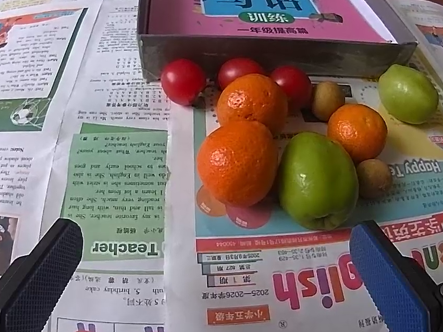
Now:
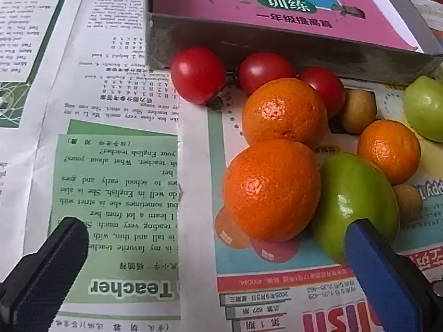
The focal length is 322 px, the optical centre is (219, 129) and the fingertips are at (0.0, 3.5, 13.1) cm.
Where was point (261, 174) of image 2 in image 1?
[221, 146]
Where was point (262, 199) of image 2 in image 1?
[223, 166]
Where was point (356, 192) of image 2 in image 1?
[308, 161]
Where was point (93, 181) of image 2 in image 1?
[99, 167]
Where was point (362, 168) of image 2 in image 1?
[317, 142]
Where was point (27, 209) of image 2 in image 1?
[46, 190]
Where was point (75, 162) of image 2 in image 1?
[86, 154]
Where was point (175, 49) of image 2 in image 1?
[165, 62]
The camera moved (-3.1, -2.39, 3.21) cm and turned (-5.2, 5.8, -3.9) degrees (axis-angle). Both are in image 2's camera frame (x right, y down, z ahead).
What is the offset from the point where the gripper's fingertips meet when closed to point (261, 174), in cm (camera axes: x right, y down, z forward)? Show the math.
In image 1: (221, 146)
Lens distortion: small
Without the rotation = (221, 146) rotated by (5.2, -5.8, 3.9) degrees = (188, 116)
Shift in x = 188 - 261 = -73 px
Pixels from centre = 188 - 219 = -31 px
Depth = (focal length * move right - pixels from centre * move ahead) / shift = (322 * (-3.1) - (-31) * 3.21) / (-73) = (-998.2 - (-99.51)) / (-73) = -898.69 / (-73) = 12.3 cm
Right of the camera = (x - centre x) * depth / focal length = (261 - 219) * 12.3 / 322 = 1.6 cm
Down from the camera = (y - centre y) * depth / focal length = (174 - 129) * 12.3 / 322 = 1.7 cm
From the fingertips = (right, down, depth) - fingertips = (1.6, 1.7, 12.3) - (0.0, 3.5, 13.1) = (1.6, -1.8, -0.8) cm
Would the fingertips close on that exact spot? no
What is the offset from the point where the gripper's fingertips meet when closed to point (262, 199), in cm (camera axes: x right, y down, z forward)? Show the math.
In image 1: (223, 166)
Lens distortion: small
Without the rotation = (223, 166) rotated by (5.2, -5.8, 3.9) degrees = (189, 136)
Shift in x = 189 - 262 = -73 px
Pixels from centre = 189 - 219 = -30 px
Depth = (focal length * move right - pixels from centre * move ahead) / shift = (322 * (-3.1) - (-30) * 3.21) / (-73) = (-998.2 - (-96.3)) / (-73) = -901.9 / (-73) = 12.4 cm
Right of the camera = (x - centre x) * depth / focal length = (262 - 219) * 12.4 / 322 = 1.7 cm
Down from the camera = (y - centre y) * depth / focal length = (199 - 129) * 12.4 / 322 = 2.7 cm
From the fingertips = (right, down, depth) - fingertips = (1.7, 2.7, 12.4) - (0.0, 3.5, 13.1) = (1.7, -0.8, -0.7) cm
Would the fingertips close on that exact spot? yes
